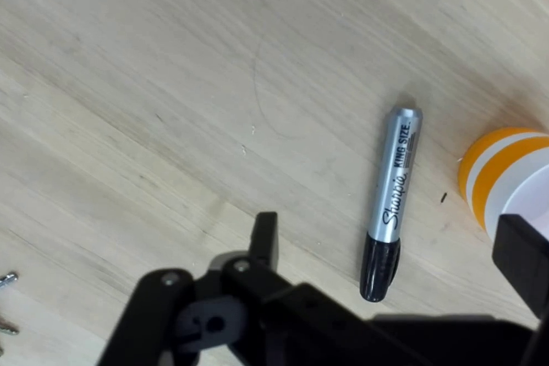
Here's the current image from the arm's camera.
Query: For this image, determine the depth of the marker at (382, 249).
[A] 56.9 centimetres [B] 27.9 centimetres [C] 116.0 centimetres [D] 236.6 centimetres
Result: [B] 27.9 centimetres
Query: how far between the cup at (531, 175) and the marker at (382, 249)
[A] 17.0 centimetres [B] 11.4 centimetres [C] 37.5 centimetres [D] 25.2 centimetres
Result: [B] 11.4 centimetres
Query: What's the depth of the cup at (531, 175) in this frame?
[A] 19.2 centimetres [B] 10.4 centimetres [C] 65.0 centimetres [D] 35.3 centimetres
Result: [A] 19.2 centimetres
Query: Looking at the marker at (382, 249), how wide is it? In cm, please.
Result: 2.0 centimetres
